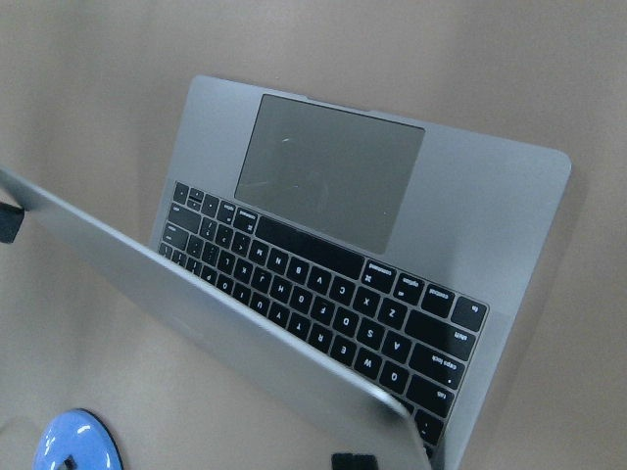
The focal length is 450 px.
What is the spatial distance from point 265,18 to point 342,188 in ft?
0.537

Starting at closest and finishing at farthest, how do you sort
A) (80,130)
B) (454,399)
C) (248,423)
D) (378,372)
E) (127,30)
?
(454,399), (378,372), (248,423), (127,30), (80,130)

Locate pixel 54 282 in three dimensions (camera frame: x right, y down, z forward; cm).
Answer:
(-29.3, 5.5, 50.9)

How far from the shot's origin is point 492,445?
0.864 feet

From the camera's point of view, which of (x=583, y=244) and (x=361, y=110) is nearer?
(x=583, y=244)

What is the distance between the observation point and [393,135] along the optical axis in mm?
294

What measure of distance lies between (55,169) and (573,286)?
52.4 cm

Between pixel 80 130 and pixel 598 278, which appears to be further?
pixel 80 130

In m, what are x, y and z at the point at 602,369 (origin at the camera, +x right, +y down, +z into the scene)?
(0.151, 0.071, 0.237)

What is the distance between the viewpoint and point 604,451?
235 millimetres

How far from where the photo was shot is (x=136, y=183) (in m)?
0.441

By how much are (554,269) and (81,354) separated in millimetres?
454

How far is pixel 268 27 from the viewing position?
0.363m

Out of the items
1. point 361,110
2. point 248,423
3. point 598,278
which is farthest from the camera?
point 248,423

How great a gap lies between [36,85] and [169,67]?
23.7 cm

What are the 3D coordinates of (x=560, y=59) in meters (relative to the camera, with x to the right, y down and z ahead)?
(0.138, -0.098, 0.253)

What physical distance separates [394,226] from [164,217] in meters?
0.219

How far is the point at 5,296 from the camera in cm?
56.7

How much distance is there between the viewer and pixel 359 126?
1.008 feet

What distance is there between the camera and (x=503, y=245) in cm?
25.7

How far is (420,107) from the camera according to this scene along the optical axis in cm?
29.4

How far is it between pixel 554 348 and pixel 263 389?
0.671 feet

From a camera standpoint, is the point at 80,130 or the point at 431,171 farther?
the point at 80,130
